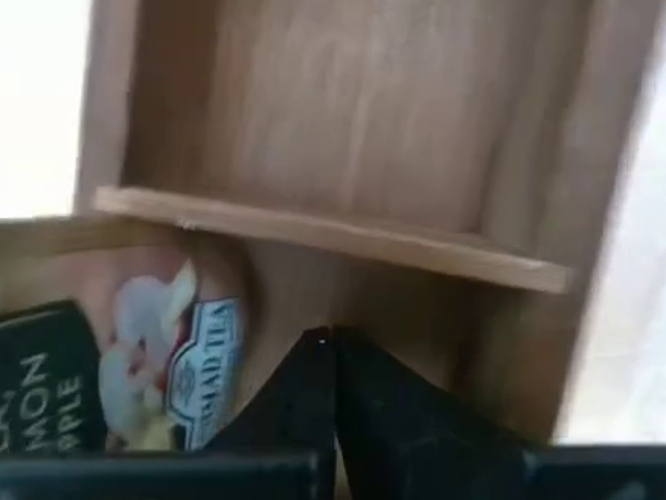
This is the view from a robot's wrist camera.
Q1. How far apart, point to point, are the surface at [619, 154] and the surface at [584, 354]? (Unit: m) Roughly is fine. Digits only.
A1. 0.04

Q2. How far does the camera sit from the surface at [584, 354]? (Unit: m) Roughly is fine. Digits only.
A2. 0.12

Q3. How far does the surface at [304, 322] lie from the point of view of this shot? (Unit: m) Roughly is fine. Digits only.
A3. 0.11

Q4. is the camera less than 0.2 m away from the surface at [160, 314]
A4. yes

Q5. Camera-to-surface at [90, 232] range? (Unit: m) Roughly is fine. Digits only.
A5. 0.08

